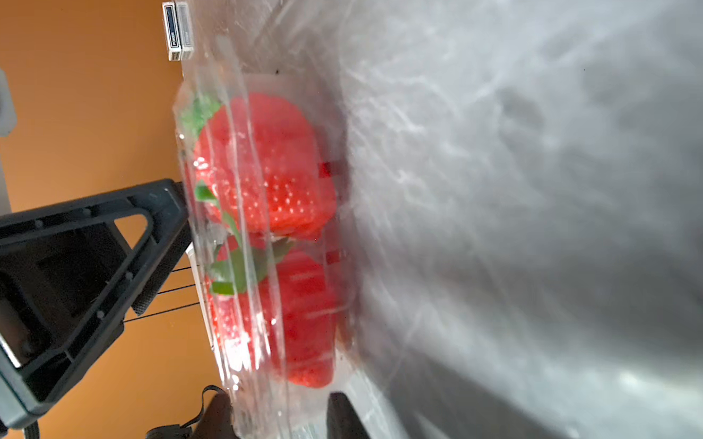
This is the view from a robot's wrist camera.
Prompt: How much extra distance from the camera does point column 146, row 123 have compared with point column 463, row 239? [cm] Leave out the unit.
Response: 51.3

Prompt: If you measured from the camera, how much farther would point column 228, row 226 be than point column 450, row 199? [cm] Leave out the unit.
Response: 3.1

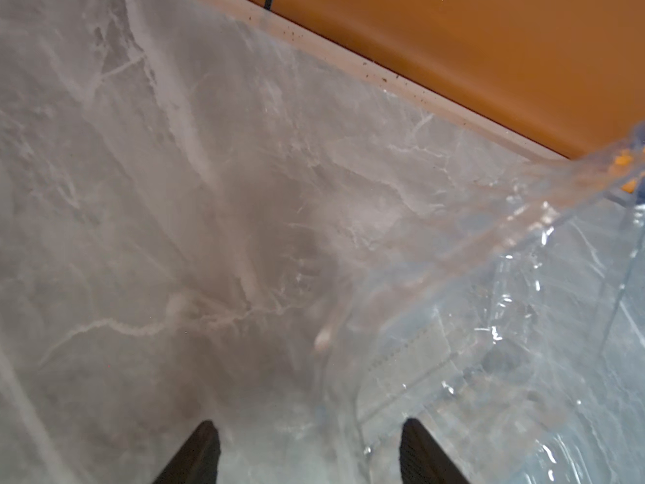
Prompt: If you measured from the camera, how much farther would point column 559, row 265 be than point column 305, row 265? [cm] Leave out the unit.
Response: 4.4

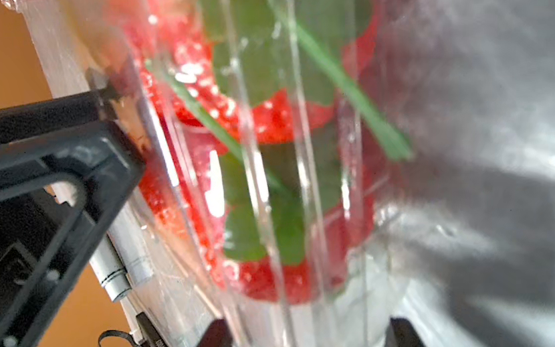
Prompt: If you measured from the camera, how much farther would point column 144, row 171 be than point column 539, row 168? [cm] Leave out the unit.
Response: 4.5

